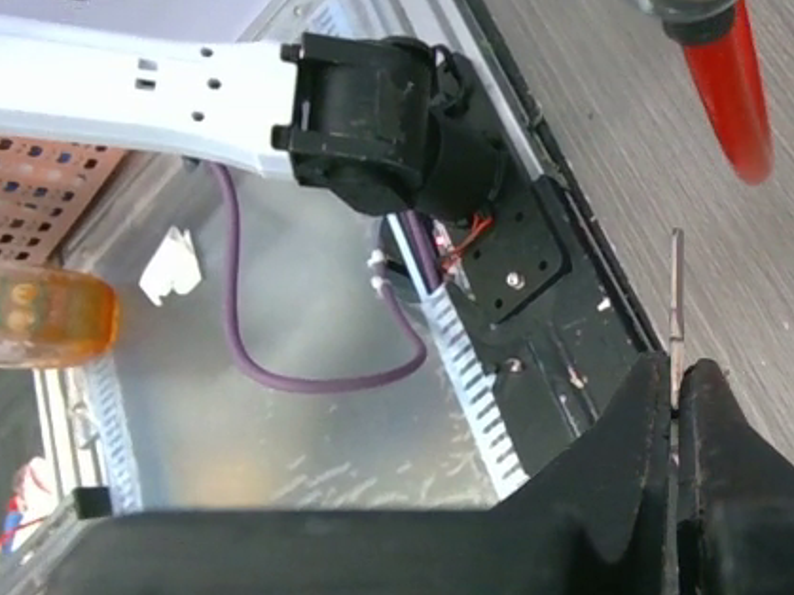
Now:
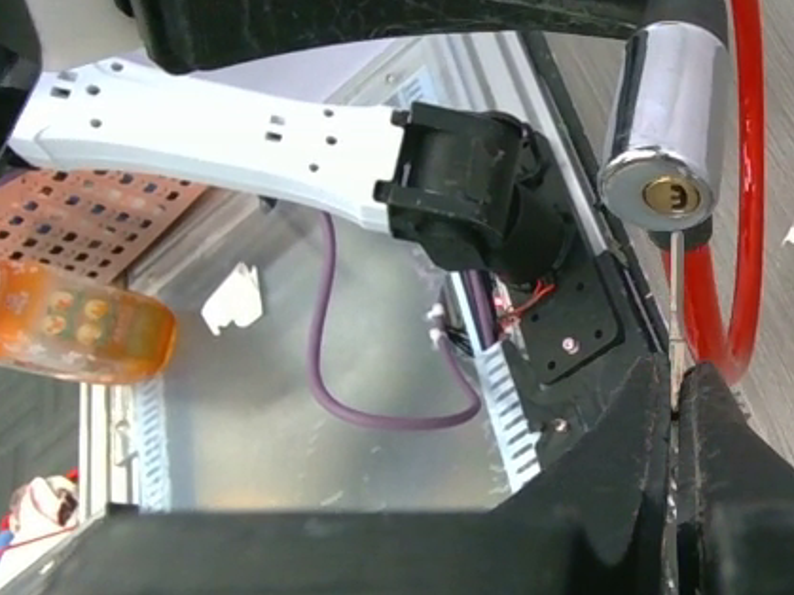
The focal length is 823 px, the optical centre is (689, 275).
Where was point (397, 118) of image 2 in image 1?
[287, 53]
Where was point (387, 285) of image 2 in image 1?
[326, 233]
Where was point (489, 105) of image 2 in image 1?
[404, 29]
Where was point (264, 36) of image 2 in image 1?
moved
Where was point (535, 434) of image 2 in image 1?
[490, 377]
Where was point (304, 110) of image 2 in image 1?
[179, 52]
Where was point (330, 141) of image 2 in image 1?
[213, 84]
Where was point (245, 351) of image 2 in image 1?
[191, 319]
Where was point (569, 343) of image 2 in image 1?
[514, 278]
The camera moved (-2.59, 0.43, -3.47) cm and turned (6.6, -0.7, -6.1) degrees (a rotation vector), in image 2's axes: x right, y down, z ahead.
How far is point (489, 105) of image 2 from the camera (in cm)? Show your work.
Match in image 1: (404, 29)
Lens distortion: small
With the camera's turn undone = (404, 29) rotated by (-6.6, 0.7, 6.1) degrees = (445, 103)
Disparity in x = 445 - 489 = -44 px
Pixels from centre = 445 - 689 = -244 px
Depth = (focal length · move right - pixels from centre · move ahead) / disparity = (823 · (-2.59) - (-244) · (-3.47)) / (-44) = (-2131.57 - 846.68) / (-44) = -2978.25 / (-44) = 67.7 cm
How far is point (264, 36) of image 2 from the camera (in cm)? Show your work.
Match in image 1: it moved, so can't triangulate
Depth by eye ≈ 18.6 cm
